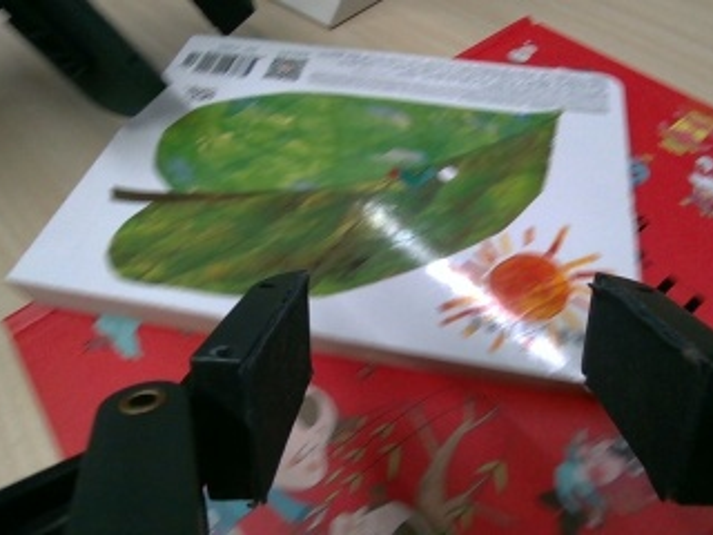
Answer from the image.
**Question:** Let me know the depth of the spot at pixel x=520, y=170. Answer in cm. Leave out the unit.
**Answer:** 15.2

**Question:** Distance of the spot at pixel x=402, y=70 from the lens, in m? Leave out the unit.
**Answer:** 0.187

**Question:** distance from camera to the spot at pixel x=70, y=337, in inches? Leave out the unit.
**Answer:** 6.1

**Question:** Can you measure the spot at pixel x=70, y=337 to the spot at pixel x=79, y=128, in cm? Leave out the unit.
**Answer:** 12.2

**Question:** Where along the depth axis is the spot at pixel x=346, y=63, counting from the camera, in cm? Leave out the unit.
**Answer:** 19.2

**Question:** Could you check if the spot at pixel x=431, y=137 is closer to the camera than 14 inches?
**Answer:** yes

